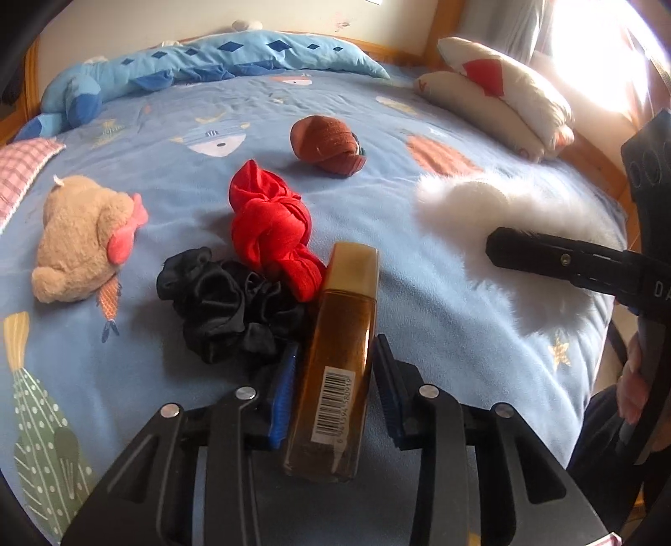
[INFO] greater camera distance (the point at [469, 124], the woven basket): No woven basket in view
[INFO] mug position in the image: No mug in view
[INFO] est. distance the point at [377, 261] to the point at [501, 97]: 33.3 inches
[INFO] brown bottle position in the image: [336, 361]
